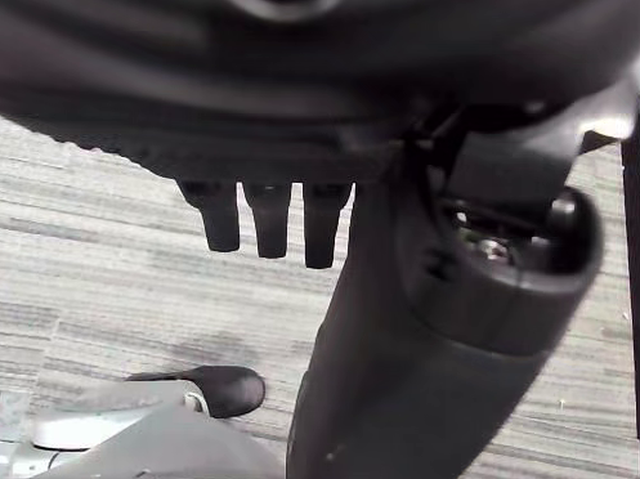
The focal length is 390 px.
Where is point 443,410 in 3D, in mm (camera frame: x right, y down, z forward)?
(21, 30, 65)

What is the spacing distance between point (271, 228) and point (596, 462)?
838 mm

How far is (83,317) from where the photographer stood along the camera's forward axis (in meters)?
0.564

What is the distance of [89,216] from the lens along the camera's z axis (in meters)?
0.612

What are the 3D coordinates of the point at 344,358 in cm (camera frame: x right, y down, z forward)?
(0.5, 2.3, 7.3)

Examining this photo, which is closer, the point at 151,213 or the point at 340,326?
the point at 340,326

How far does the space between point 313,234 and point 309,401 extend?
0.072 m

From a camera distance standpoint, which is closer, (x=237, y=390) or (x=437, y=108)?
(x=437, y=108)

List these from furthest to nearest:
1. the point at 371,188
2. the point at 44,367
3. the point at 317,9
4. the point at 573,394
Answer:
1. the point at 573,394
2. the point at 44,367
3. the point at 371,188
4. the point at 317,9

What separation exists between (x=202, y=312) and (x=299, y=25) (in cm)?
60.4

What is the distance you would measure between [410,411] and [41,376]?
0.632m

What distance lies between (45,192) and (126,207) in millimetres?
117

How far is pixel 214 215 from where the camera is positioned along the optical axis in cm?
14.1

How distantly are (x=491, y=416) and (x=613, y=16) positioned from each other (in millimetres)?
57

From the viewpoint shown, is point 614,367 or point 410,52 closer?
point 410,52

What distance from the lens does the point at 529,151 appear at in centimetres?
4.7

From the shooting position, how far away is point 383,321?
0.063 metres

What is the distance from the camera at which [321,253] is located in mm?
167

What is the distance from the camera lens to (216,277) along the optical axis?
2.049ft

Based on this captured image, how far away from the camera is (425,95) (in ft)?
0.156

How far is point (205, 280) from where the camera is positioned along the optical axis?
619 millimetres

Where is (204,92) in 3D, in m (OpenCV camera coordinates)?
(-0.014, -0.017, 0.048)

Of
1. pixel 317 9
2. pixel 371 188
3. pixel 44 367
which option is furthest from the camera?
pixel 44 367
